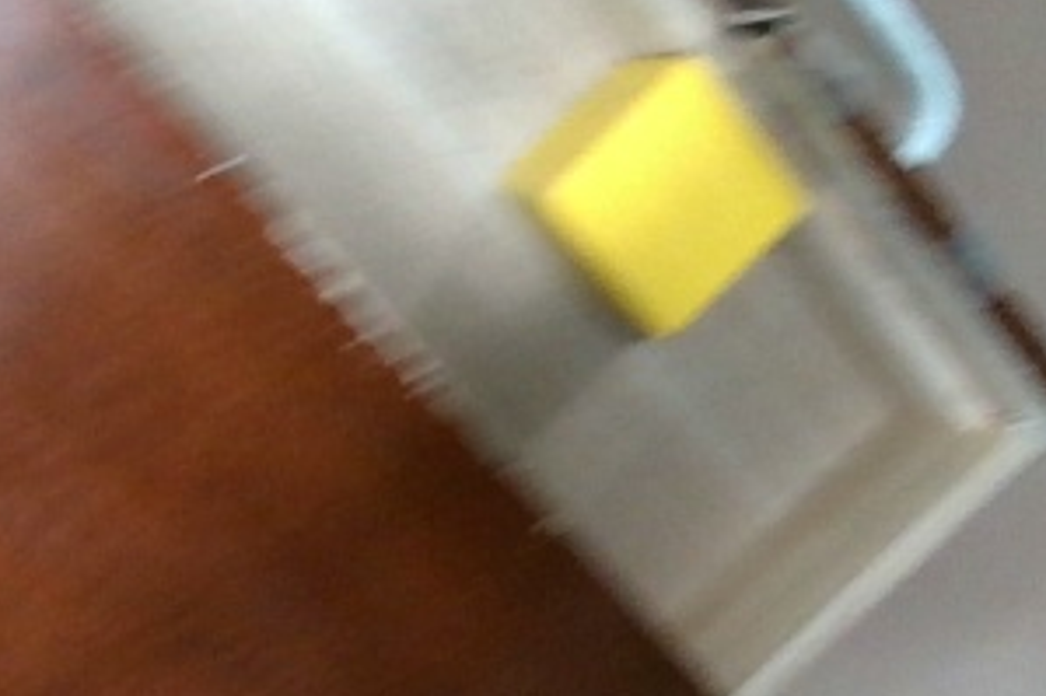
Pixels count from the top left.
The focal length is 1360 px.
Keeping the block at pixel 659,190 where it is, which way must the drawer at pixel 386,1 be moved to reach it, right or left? right
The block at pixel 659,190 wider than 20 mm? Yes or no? yes
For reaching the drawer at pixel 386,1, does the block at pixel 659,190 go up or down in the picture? up
